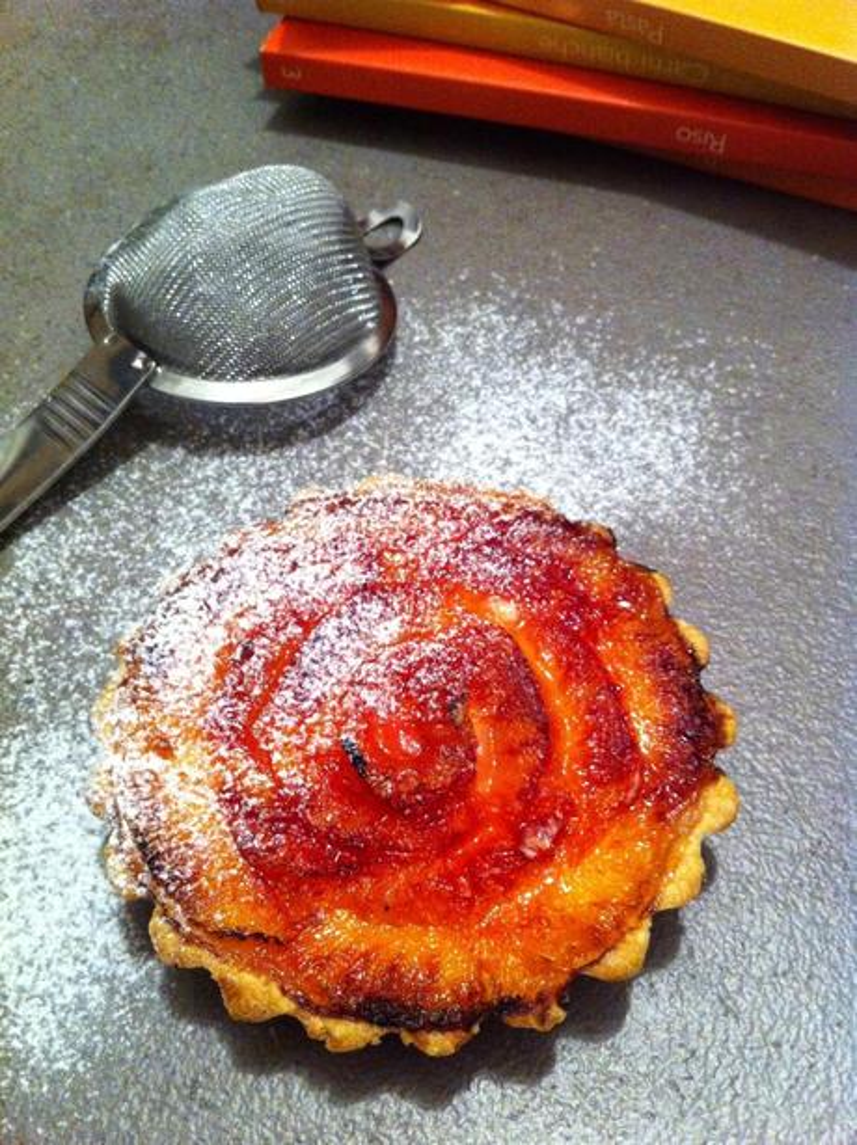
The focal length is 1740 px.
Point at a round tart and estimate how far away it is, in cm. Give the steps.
Position in the image: (410, 764)
Edges: (103, 803), (729, 725)
Apparent span = sqrt((729 - 103)**2 + (803 - 725)**2) = 631 px
Actual span ~ 11.8 cm
Distance from the camera = focal length * actual span / apparent span = 1740 * 11.8 / 631 = 32.5 cm
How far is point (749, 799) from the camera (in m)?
0.36
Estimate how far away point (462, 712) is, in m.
0.33
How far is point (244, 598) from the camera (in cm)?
35.2
